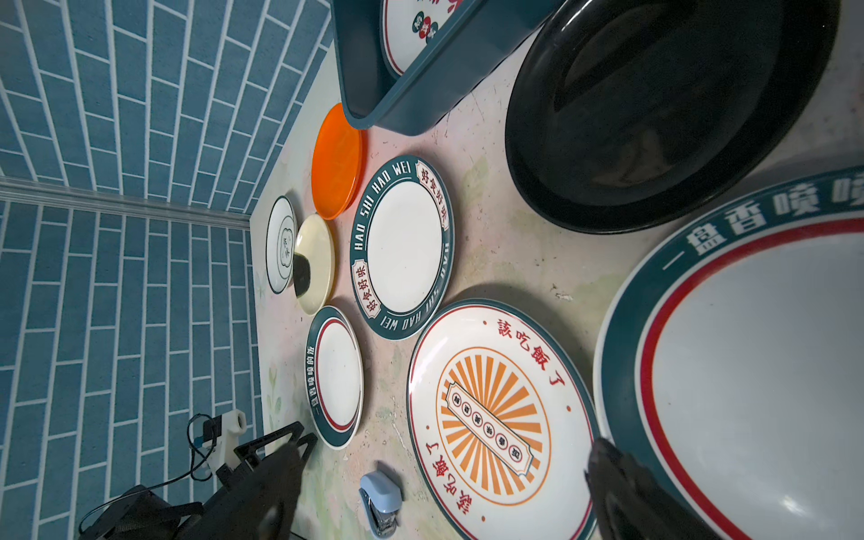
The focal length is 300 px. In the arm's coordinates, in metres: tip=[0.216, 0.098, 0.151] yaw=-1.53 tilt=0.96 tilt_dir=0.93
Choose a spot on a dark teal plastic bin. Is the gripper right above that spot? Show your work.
Dark teal plastic bin: at (403, 104)
Going straight down, the gripper lands at: (594, 385)
Gap right in the image ≈ -0.121 m
Gap up in the image ≈ 0.199 m
Image right, in the arm's axes = (cos(yaw), sin(yaw)) = (cos(-1.53), sin(-1.53)) = (0.041, -0.999)
Image up, in the arm's axes = (-sin(yaw), cos(yaw)) = (0.999, 0.041)
Move = gap right × image right + gap up × image up = -0.121 × (0.041, -0.999) + 0.199 × (0.999, 0.041) = (0.194, 0.129) m
Goal = tip + move = (0.216, 0.098) + (0.194, 0.129) = (0.410, 0.227) m
Distance to move = √(0.194² + 0.129²) = 0.233 m
Lined up (within 0.02 m)? 0.233 ≥ 0.02, so no
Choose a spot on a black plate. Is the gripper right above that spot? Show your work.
Black plate: at (658, 96)
Going straight down, the gripper lands at: (594, 385)
Gap right in the image ≈ 0.038 m
Gap up in the image ≈ 0.152 m
Image right, in the arm's axes = (cos(yaw), sin(yaw)) = (cos(-1.53), sin(-1.53)) = (0.041, -0.999)
Image up, in the arm's axes = (-sin(yaw), cos(yaw)) = (0.999, 0.041)
Move = gap right × image right + gap up × image up = 0.038 × (0.041, -0.999) + 0.152 × (0.999, 0.041) = (0.153, -0.032) m
Goal = tip + move = (0.216, 0.098) + (0.153, -0.032) = (0.369, 0.066) m
Distance to move = √(0.153² + (-0.032)²) = 0.156 m
Lined up (within 0.02 m)? 0.156 ≥ 0.02, so no
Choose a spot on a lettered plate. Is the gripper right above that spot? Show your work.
Lettered plate: at (400, 239)
Going straight down, the gripper lands at: (594, 385)
Gap right in the image ≈ -0.202 m
Gap up in the image ≈ 0.115 m
Image right, in the arm's axes = (cos(yaw), sin(yaw)) = (cos(-1.53), sin(-1.53)) = (0.041, -0.999)
Image up, in the arm's axes = (-sin(yaw), cos(yaw)) = (0.999, 0.041)
Move = gap right × image right + gap up × image up = -0.202 × (0.041, -0.999) + 0.115 × (0.999, 0.041) = (0.107, 0.207) m
Goal = tip + move = (0.216, 0.098) + (0.107, 0.207) = (0.323, 0.305) m
Distance to move = √(0.107² + 0.207²) = 0.233 m
Lined up (within 0.02 m)? 0.233 ≥ 0.02, so no
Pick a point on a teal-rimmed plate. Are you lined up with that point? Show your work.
Teal-rimmed plate: at (334, 364)
Going straight down, the gripper lands at: (594, 385)
Gap right in the image ≈ -0.375 m
Gap up in the image ≈ -0.035 m, ignoring height (the point only appears above the landing spot because of the viewpoint)
Image right, in the arm's axes = (cos(yaw), sin(yaw)) = (cos(-1.53), sin(-1.53)) = (0.041, -0.999)
Image up, in the arm's axes = (-sin(yaw), cos(yaw)) = (0.999, 0.041)
Move = gap right × image right + gap up × image up = -0.375 × (0.041, -0.999) + (-0.035) × (0.999, 0.041) = (-0.050, 0.373) m
Goal = tip + move = (0.216, 0.098) + (-0.050, 0.373) = (0.166, 0.471) m
Distance to move = √((-0.050)² + 0.373²) = 0.376 m
Lined up (within 0.02 m)? 0.376 ≥ 0.02, so no
